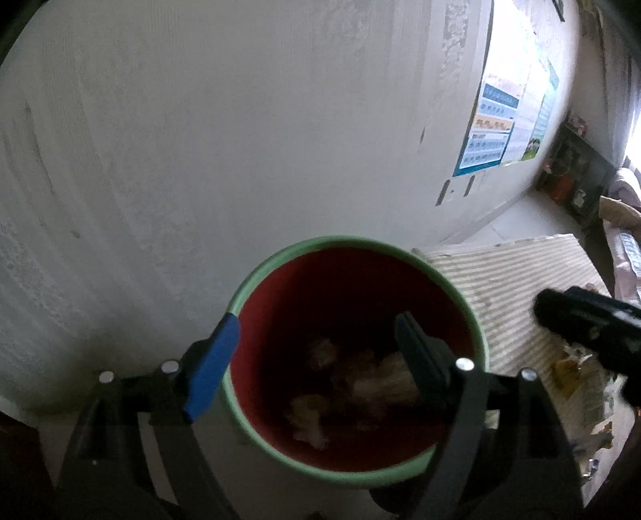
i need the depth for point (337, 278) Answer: About 302 mm.
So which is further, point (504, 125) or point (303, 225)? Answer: Point (504, 125).
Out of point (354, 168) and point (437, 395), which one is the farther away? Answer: Point (354, 168).
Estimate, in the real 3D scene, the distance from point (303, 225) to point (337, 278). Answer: About 157 mm.
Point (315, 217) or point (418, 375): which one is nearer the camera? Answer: Point (418, 375).
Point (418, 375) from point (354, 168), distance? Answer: About 368 mm.
